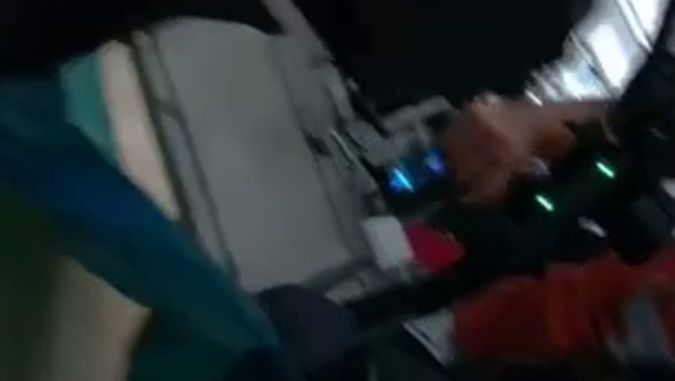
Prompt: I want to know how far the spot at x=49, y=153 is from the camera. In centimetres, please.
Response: Estimated at 19 centimetres.

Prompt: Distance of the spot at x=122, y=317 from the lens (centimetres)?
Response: Its depth is about 26 centimetres.

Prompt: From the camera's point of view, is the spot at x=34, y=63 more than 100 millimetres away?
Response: Yes

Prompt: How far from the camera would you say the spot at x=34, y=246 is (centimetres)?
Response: 23 centimetres, roughly.

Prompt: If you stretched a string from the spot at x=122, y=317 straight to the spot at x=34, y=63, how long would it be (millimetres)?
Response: Somewhere around 114 millimetres.

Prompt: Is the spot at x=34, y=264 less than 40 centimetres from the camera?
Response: Yes

